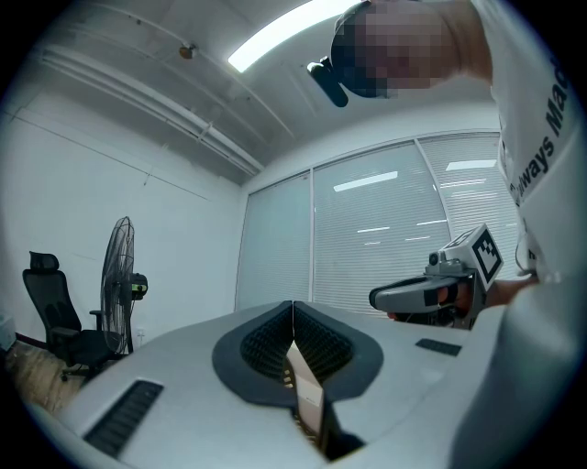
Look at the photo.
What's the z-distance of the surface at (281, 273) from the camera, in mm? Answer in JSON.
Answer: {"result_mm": 1421}
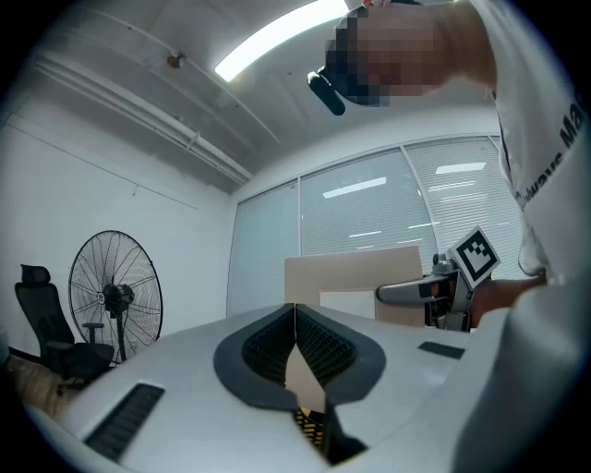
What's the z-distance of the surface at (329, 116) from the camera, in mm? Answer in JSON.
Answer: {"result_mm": 1686}
